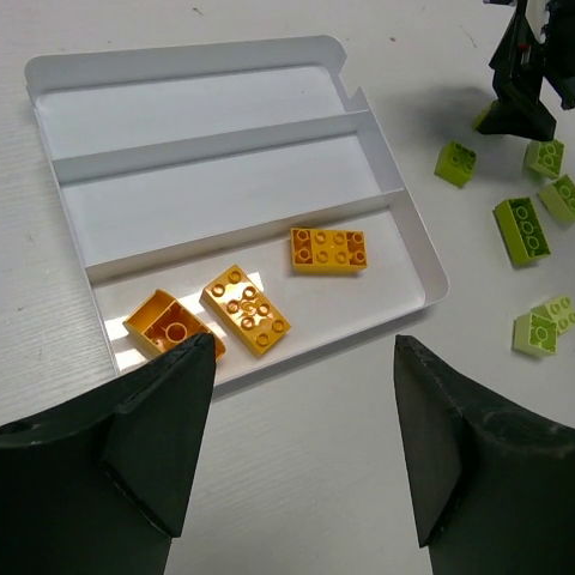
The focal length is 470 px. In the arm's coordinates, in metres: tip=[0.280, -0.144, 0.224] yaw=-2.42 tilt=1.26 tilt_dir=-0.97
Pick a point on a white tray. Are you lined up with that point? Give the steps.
White tray: pixel (191, 152)
Spot straight below the gripper: (211, 412)
Offset right in the picture ≈ -0.035 m
Offset up in the picture ≈ 0.201 m
Picture right, in the arm's axes = (cos(yaw), sin(yaw)) = (cos(-2.42), sin(-2.42)) = (-0.751, -0.661)
Picture up, in the arm's axes = (-sin(yaw), cos(yaw)) = (0.661, -0.751)
Move = offset right × picture right + offset up × picture up = -0.035 × (-0.751, -0.661) + 0.201 × (0.661, -0.751) = (0.159, -0.128) m
Goal = tip + move = (0.280, -0.144) + (0.159, -0.128) = (0.439, -0.272) m
Distance to move = √(0.159² + (-0.128)²) = 0.204 m
Lined up (within 0.02 m)? 0.204 ≥ 0.02, so no
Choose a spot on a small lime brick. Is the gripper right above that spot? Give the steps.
Small lime brick: pixel (454, 167)
Spot straight below the gripper: (211, 412)
Offset right in the picture ≈ 0.210 m
Offset up in the picture ≈ 0.237 m
Picture right, in the arm's axes = (cos(yaw), sin(yaw)) = (cos(-2.42), sin(-2.42)) = (-0.751, -0.661)
Picture up, in the arm's axes = (-sin(yaw), cos(yaw)) = (0.661, -0.751)
Move = offset right × picture right + offset up × picture up = 0.210 × (-0.751, -0.661) + 0.237 × (0.661, -0.751) = (-0.001, -0.317) m
Goal = tip + move = (0.280, -0.144) + (-0.001, -0.317) = (0.279, -0.461) m
Distance to move = √((-0.001)² + (-0.317)²) = 0.317 m
Lined up (within 0.02 m)? 0.317 ≥ 0.02, so no
